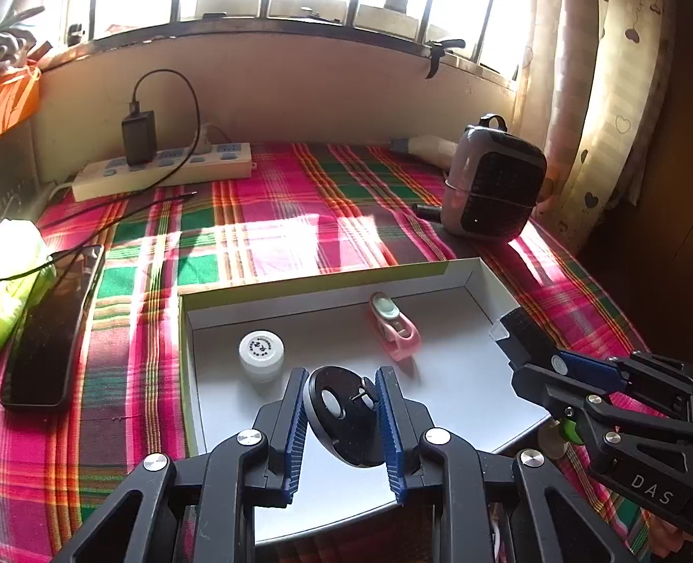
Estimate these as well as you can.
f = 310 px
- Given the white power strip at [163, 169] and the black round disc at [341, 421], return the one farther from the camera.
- the white power strip
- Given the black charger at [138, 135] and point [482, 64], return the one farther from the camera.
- point [482, 64]
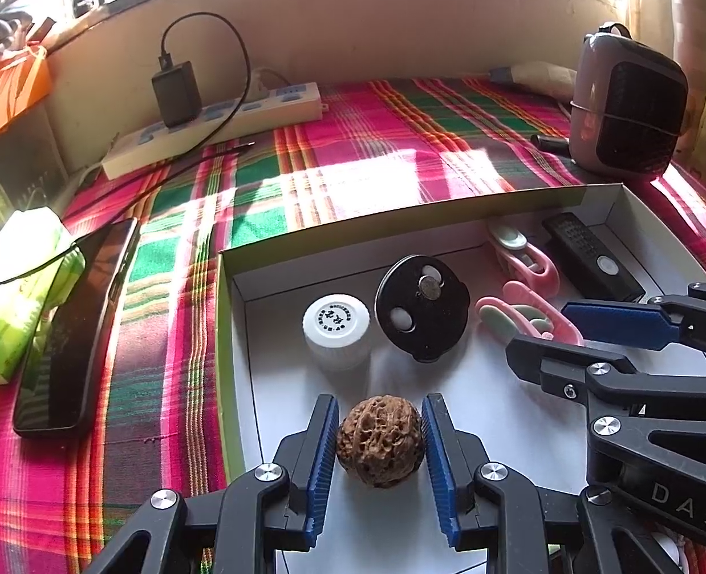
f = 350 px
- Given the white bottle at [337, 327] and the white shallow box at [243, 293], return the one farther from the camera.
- the white shallow box
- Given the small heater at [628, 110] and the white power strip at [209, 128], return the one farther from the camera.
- the white power strip
